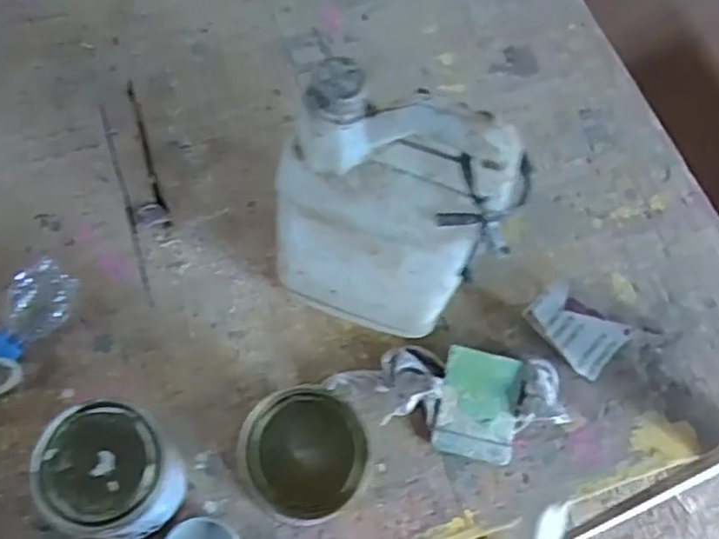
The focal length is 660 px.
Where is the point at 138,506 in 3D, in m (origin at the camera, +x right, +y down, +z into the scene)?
(-0.173, 0.185, 0.510)

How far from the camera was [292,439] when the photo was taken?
580 millimetres

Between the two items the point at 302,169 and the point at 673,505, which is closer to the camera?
the point at 302,169

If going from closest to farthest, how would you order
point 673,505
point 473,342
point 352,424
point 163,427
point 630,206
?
point 352,424
point 163,427
point 473,342
point 630,206
point 673,505

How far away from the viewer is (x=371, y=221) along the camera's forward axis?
0.527m

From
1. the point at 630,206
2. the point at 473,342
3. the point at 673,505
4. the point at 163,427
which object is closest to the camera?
the point at 163,427

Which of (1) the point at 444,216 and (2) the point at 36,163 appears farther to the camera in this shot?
(2) the point at 36,163

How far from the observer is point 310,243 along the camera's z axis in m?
0.588

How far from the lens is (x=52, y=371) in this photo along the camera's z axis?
677 millimetres

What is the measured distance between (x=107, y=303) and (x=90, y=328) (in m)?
0.032

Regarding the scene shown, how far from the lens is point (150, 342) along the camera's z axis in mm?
702

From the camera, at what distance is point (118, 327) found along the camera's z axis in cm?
69.8

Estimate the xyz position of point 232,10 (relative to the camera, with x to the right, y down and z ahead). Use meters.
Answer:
(-0.175, -0.356, 0.906)

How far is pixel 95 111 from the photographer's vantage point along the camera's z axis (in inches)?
31.78

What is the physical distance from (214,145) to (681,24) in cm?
117.2

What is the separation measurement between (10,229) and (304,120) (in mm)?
437

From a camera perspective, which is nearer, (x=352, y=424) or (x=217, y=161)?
(x=352, y=424)

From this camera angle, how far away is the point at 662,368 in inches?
29.70

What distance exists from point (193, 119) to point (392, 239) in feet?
1.370

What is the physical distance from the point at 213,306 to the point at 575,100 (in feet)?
1.796

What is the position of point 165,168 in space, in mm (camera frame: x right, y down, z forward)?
(-236, -123, 796)

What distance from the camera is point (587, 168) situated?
2.837 ft

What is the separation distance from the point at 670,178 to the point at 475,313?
12.80 inches
